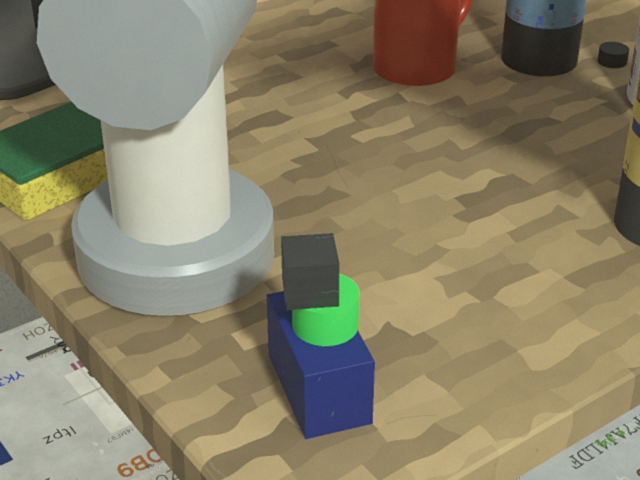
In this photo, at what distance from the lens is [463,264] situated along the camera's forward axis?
27.66 inches

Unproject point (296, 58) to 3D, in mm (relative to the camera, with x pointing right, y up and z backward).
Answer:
(-19, 144, -924)

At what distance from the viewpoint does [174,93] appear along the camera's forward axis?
582mm

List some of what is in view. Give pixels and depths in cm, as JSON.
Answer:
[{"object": "sponge", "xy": [50, 160], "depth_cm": 73.6}, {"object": "block", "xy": [320, 375], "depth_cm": 56.1}]

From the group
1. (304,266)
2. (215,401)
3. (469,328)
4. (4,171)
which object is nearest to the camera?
(304,266)

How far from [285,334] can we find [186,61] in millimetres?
143

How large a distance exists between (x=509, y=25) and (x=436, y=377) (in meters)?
0.372

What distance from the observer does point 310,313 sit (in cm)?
56.7

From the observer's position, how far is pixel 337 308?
1.862ft

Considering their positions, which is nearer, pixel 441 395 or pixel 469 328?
pixel 441 395

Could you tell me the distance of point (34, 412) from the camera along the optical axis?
5.101 ft

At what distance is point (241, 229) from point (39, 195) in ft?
0.486

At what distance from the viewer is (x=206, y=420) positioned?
0.595m

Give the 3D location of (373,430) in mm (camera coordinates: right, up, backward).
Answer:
(27, -96, -589)

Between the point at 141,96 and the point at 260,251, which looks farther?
the point at 260,251

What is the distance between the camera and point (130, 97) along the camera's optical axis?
0.589 metres

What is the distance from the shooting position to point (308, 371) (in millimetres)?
561

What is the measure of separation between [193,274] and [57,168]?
14.9 centimetres
